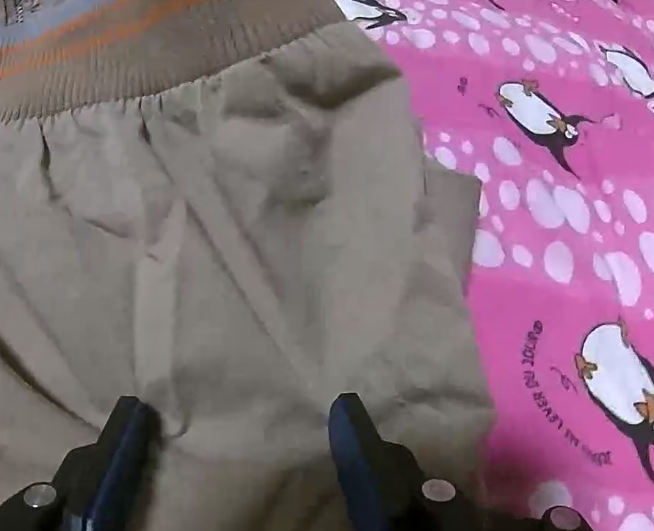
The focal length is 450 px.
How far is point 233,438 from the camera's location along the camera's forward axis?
10.5 centimetres

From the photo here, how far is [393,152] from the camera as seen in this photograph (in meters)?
0.142

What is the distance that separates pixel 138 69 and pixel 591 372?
19.2 centimetres

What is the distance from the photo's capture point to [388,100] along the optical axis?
5.85 inches

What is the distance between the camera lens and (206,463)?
0.328 feet

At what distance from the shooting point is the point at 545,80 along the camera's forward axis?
0.206 m

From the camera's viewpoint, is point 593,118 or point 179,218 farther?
point 593,118

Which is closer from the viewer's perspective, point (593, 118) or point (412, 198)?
point (412, 198)

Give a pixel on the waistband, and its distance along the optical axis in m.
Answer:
[83,32], 0.141 m

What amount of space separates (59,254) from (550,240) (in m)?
0.173

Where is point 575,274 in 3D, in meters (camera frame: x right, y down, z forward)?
(0.094, 0.002, 0.151)

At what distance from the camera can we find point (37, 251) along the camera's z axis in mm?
126

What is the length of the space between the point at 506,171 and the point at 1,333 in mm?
194

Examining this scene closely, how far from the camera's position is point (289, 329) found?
0.398 feet

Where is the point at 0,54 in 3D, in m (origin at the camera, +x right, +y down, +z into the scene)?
(-0.136, -0.097, 0.143)

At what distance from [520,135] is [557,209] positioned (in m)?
0.043

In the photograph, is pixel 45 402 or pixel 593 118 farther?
pixel 593 118

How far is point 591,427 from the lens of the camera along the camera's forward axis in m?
0.120
